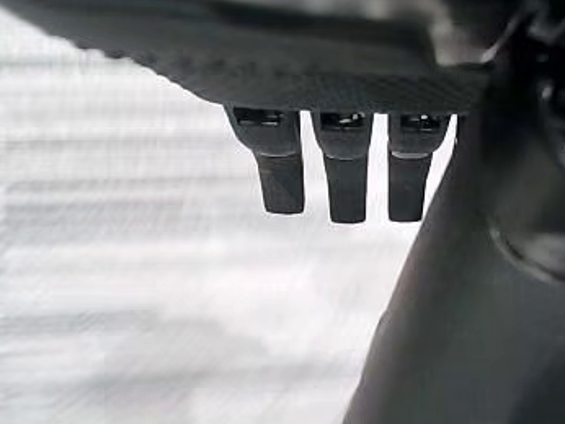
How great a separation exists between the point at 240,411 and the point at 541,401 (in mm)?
528

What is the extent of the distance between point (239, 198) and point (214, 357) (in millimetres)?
181

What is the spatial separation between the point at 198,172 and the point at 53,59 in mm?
204

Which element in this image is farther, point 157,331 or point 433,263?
point 157,331

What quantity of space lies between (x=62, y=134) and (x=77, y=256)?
13.8 centimetres

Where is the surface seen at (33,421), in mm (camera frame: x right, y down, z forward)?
(-259, 225, 570)

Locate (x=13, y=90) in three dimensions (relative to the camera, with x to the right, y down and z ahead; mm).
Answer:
(-288, -129, 647)

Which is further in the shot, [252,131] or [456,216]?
[252,131]

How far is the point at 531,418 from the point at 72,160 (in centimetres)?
62.4

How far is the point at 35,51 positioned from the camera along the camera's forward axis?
0.655m

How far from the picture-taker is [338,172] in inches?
5.92

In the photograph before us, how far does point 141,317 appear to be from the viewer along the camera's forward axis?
57.8cm

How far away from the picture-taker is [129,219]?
60.2 centimetres

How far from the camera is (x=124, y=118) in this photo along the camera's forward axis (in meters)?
0.627

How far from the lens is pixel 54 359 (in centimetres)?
58.0

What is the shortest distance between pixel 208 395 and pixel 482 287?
1.770ft

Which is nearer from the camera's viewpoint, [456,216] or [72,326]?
[456,216]

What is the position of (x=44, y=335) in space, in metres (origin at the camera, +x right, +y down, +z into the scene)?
(-0.249, 0.136, 0.587)

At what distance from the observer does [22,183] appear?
62.4 centimetres

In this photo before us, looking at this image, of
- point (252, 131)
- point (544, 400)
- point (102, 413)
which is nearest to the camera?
point (544, 400)

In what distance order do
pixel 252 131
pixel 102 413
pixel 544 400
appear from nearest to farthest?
pixel 544 400 < pixel 252 131 < pixel 102 413

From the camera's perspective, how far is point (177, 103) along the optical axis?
0.624m

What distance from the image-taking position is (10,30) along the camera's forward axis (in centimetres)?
66.3
